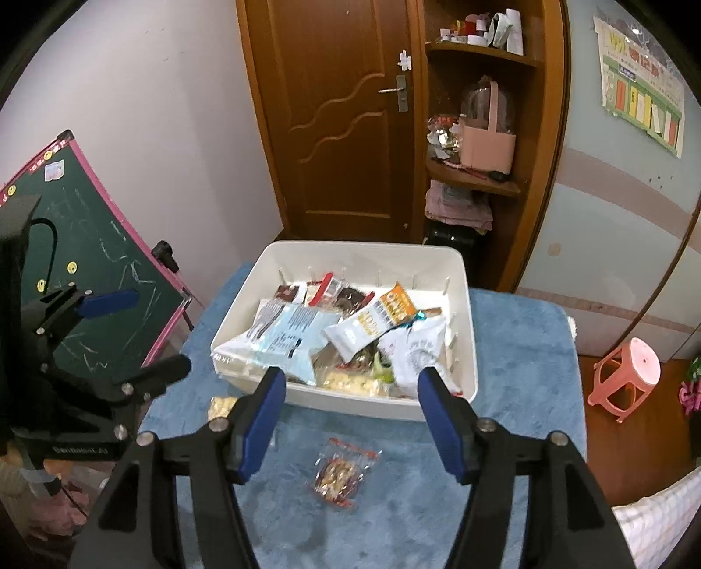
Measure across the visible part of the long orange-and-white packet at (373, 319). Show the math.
Physical size ≈ 11.8 cm
Opposite edges: (335, 346), (408, 296)
Size in pixels = √((408 − 335)² + (346 − 296)²) = 88 px
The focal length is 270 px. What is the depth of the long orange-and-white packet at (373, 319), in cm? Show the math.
Depth = focal length × physical size / size in pixels = 270 × 11.8 / 88 = 36.2 cm
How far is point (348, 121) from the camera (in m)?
1.126
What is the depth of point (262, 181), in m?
1.395
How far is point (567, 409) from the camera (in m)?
0.268
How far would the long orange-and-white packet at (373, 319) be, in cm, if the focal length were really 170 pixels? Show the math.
Depth = focal length × physical size / size in pixels = 170 × 11.8 / 88 = 22.8 cm
